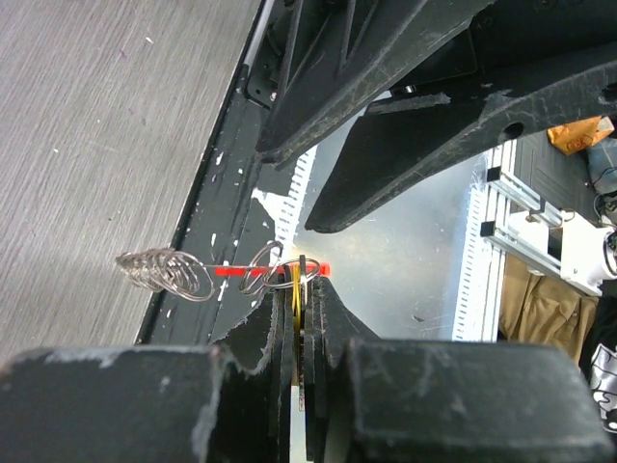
The estimated depth of the point at (212, 163) from the camera is 17.1 inches.
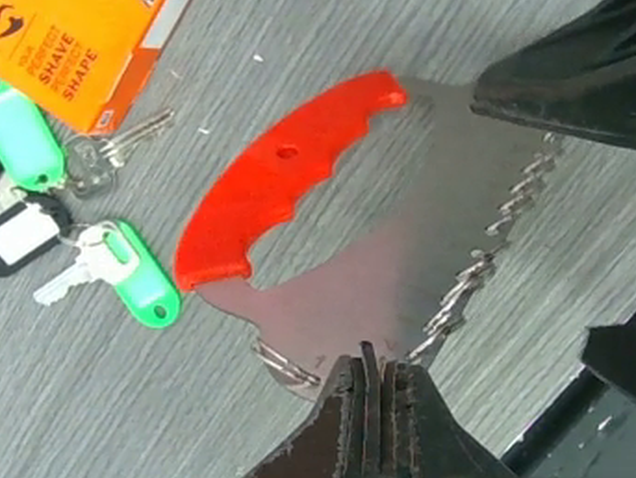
The estimated depth of the point at (542, 299) from the camera is 10.8 inches.
